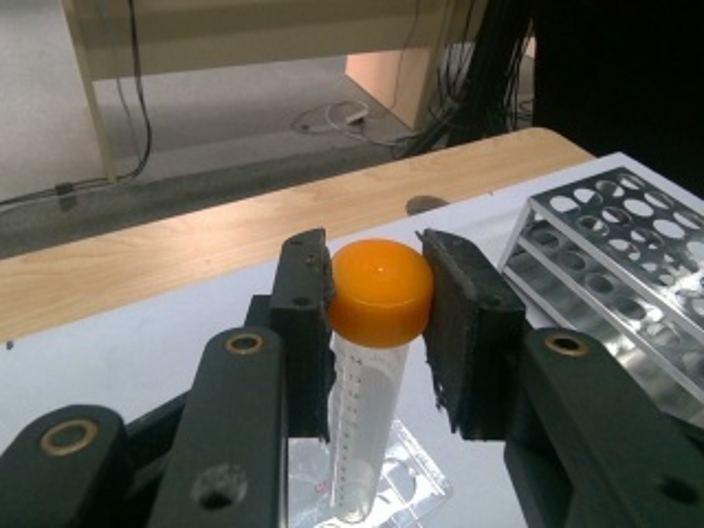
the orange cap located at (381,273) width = 0.017m
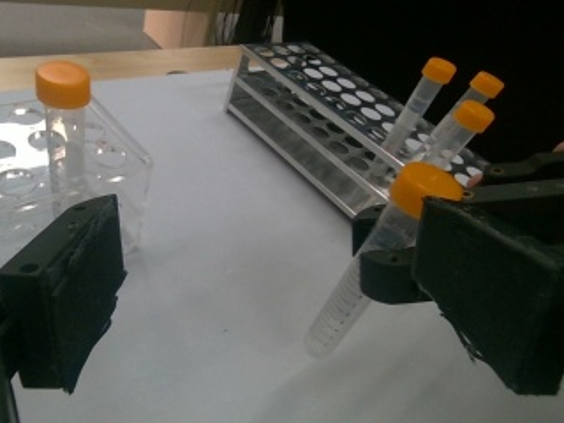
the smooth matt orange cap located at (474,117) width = 0.021m
